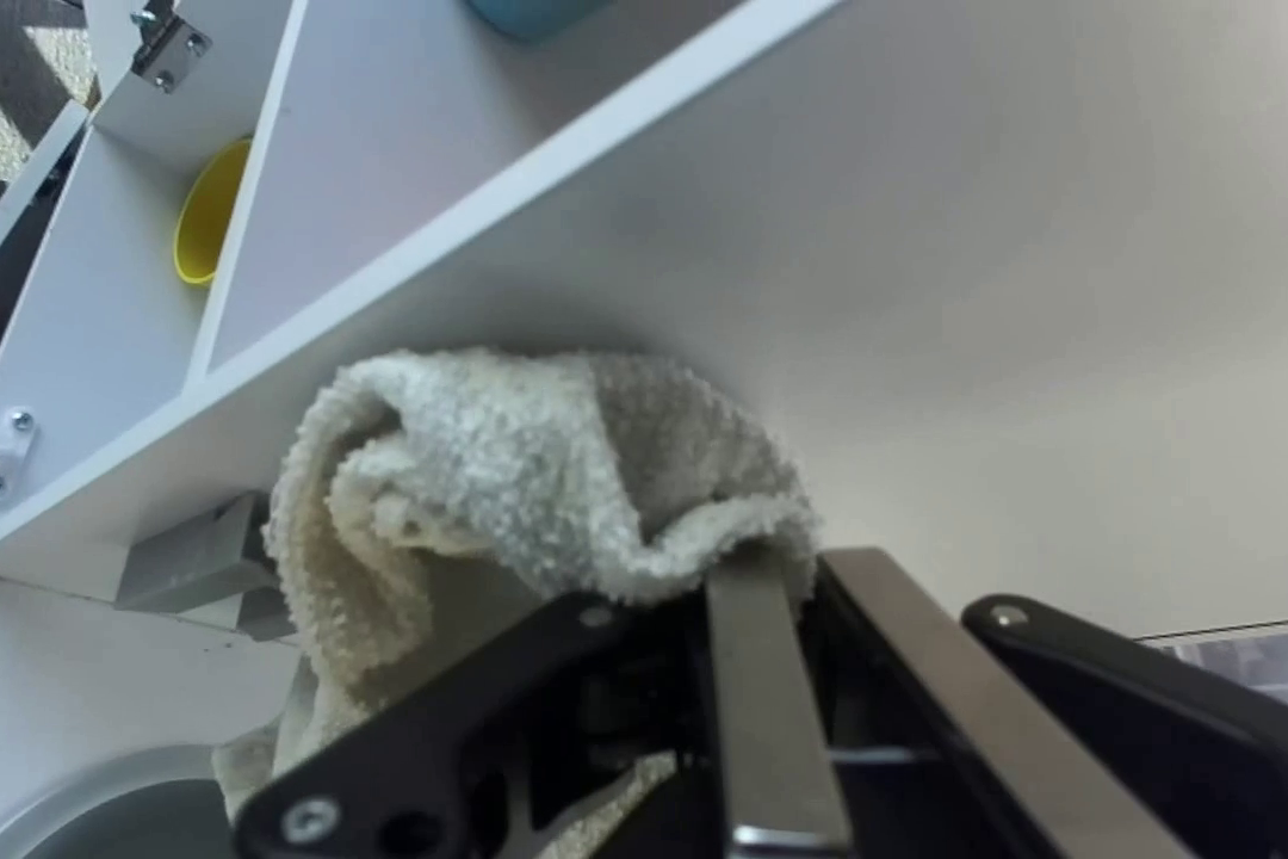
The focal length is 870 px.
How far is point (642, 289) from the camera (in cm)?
12.2
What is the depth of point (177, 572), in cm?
19.9
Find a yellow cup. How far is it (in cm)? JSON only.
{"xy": [211, 198], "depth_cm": 43.0}
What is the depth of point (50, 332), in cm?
37.2
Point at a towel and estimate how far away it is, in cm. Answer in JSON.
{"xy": [571, 473], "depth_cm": 11.9}
